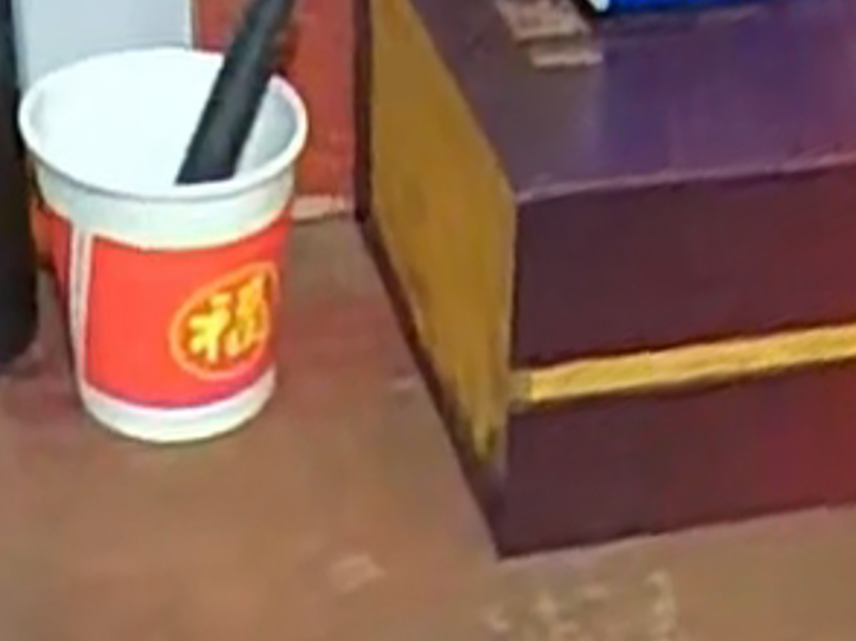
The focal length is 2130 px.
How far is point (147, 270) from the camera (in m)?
0.537
